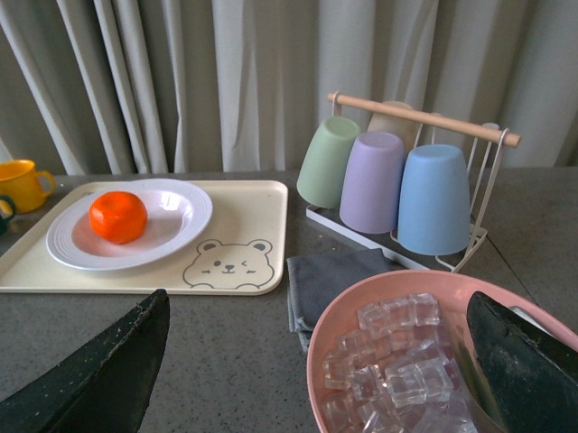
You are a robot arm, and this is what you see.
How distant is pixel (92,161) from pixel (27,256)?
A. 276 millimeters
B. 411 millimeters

A

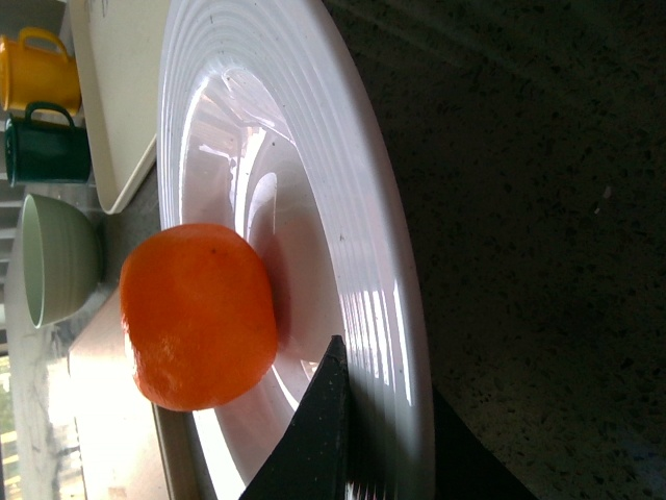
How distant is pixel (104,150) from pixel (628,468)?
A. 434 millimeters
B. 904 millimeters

A

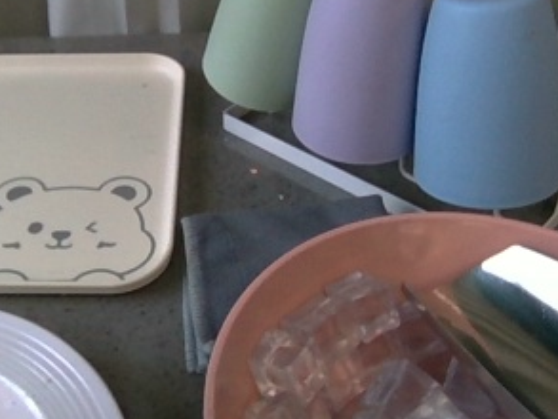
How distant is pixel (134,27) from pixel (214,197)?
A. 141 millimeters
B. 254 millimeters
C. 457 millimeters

B

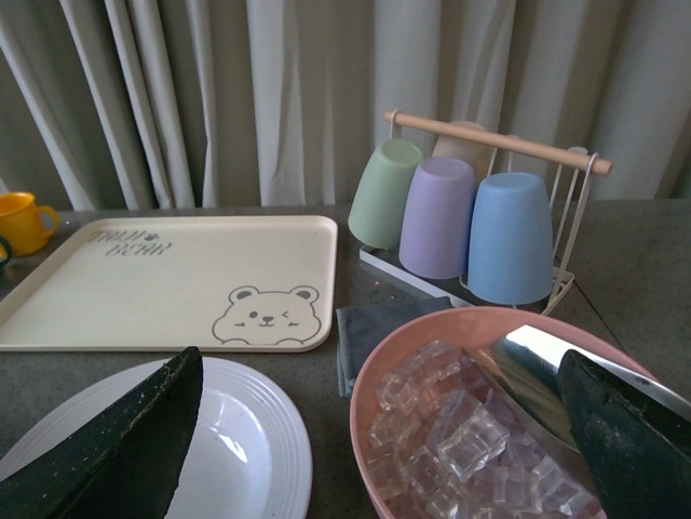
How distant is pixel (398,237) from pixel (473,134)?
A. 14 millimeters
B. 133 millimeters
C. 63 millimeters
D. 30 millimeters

B

